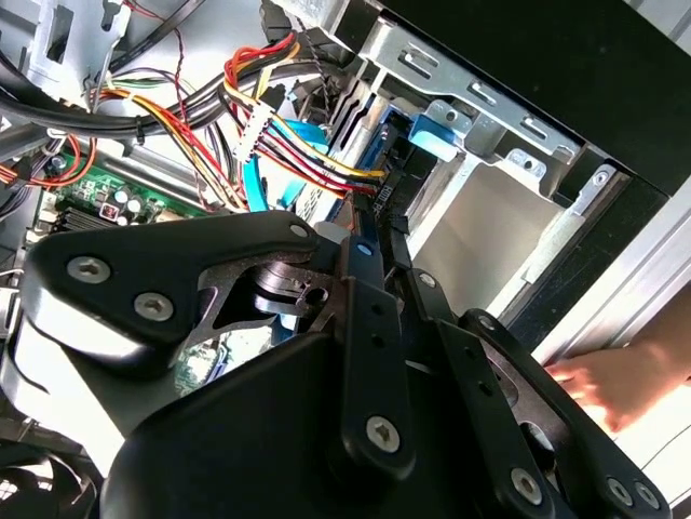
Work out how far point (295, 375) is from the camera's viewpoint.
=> 77 mm
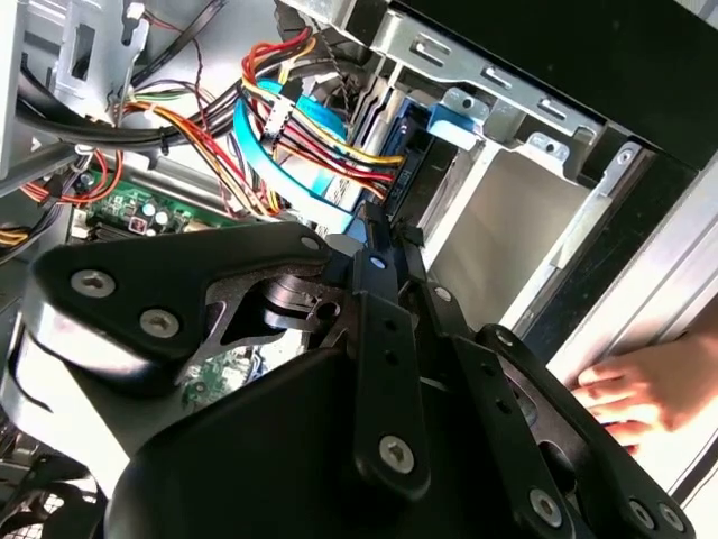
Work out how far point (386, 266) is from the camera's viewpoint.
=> 126 mm
